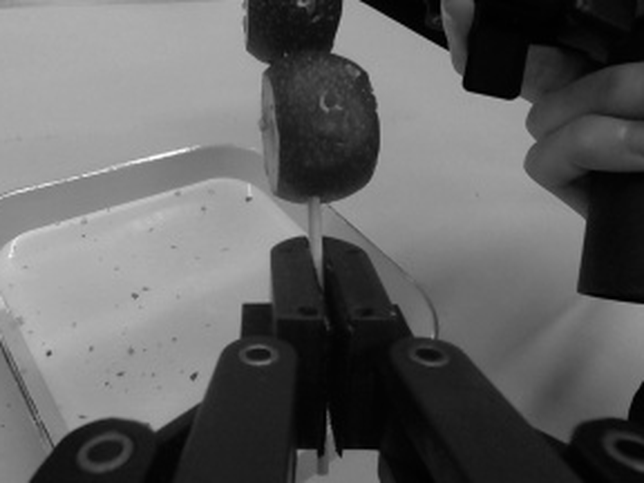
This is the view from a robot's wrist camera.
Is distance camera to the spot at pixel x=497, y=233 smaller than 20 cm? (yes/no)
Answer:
no
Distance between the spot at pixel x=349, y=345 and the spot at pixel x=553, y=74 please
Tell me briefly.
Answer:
Around 12.7 cm, point to point.
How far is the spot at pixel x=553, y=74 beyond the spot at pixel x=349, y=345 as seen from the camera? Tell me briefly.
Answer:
Close to 8.4 cm.
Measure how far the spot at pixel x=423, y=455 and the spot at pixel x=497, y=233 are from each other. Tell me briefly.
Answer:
I'd say 25.2 cm.
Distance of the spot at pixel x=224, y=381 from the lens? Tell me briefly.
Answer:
The camera is 6.4 cm from the spot at pixel x=224, y=381.
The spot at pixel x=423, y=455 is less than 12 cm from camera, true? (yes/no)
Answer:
yes
